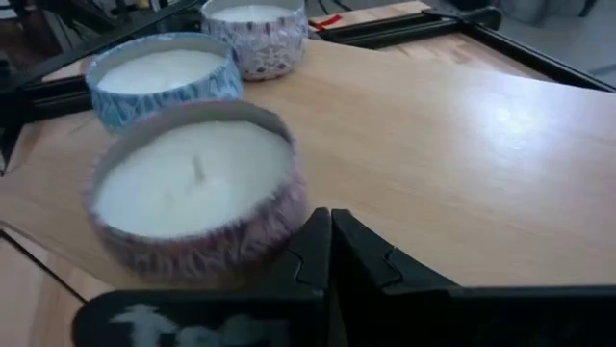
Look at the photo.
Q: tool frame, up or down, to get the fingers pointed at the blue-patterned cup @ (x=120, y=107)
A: up
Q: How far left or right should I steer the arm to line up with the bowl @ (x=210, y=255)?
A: 3.4 cm left
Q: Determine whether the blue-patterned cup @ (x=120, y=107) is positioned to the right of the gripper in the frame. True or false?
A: false
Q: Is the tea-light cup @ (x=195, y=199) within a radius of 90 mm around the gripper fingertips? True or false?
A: true
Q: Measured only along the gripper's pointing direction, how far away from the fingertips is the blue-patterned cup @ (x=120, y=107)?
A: roughly 1.9 cm
